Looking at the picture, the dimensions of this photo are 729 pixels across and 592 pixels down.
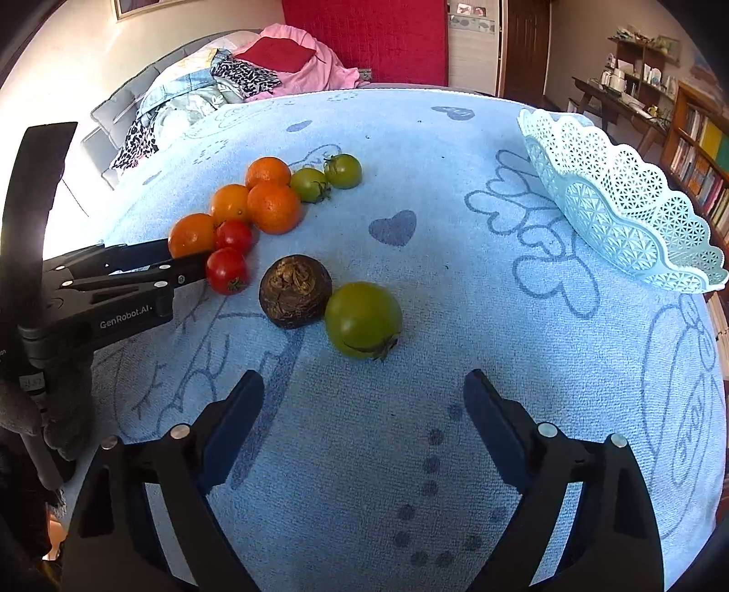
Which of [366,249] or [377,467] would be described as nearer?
[377,467]

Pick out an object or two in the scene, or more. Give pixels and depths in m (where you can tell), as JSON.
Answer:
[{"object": "pale blue lace-pattern basket", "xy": [615, 205]}, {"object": "red tomato", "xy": [227, 271], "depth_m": 0.147}, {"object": "big green tomato", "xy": [363, 319], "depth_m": 0.115}]

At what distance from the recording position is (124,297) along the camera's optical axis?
0.092 m

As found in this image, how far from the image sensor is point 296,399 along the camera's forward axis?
12.4 cm

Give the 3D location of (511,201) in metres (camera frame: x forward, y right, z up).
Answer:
(0.188, 0.118, 0.076)

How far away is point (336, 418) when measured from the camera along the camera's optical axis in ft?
0.385

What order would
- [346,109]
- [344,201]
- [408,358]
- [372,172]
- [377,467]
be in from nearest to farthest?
[377,467], [408,358], [344,201], [372,172], [346,109]

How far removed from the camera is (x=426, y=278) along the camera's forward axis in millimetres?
155

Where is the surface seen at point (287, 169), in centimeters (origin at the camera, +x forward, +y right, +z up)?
(19.9, -5.8, 10.2)

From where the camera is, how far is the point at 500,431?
75mm

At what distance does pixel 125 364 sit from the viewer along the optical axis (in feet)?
0.458

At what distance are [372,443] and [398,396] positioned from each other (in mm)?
24

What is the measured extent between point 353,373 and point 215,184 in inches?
9.77

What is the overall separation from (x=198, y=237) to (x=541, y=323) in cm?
21.8

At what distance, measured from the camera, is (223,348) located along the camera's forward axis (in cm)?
14.3

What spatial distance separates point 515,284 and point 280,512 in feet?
0.554

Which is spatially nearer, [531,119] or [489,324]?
[489,324]

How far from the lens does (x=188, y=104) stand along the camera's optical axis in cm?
72.4
